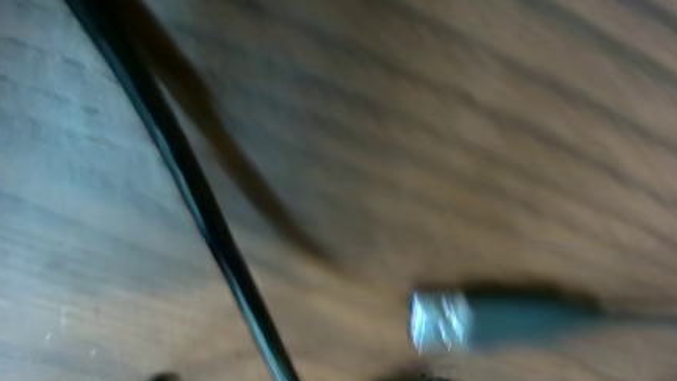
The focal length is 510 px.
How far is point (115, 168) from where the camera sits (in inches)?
3.53

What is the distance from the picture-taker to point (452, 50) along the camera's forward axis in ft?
0.26

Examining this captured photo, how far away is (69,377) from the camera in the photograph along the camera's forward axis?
146 mm

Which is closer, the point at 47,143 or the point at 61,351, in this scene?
the point at 47,143

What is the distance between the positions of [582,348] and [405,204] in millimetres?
94

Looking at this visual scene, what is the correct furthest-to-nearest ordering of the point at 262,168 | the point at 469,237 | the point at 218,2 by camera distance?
1. the point at 469,237
2. the point at 262,168
3. the point at 218,2

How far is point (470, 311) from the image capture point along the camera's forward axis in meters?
0.13

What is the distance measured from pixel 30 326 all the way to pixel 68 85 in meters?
0.08

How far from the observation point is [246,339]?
137mm

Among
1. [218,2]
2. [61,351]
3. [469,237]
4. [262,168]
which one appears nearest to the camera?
[218,2]

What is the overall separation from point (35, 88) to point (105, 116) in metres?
0.01

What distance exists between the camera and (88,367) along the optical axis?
142mm

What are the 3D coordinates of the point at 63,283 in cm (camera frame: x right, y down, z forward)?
(-6.4, 2.1, 11.2)

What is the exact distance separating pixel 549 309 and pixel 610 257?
0.81 inches

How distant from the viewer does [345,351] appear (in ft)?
0.48

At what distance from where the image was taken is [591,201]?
0.11 meters

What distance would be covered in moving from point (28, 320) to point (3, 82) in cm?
7.3

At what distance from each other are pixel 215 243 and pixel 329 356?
0.224 feet

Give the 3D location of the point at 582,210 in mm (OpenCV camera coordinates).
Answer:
(51, 4, 110)

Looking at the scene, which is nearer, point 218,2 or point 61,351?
point 218,2

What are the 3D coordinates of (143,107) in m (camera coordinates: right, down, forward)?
(-0.030, -0.013, 0.076)

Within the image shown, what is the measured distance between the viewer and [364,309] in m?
0.13

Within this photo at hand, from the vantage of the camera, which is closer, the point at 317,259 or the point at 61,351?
the point at 317,259
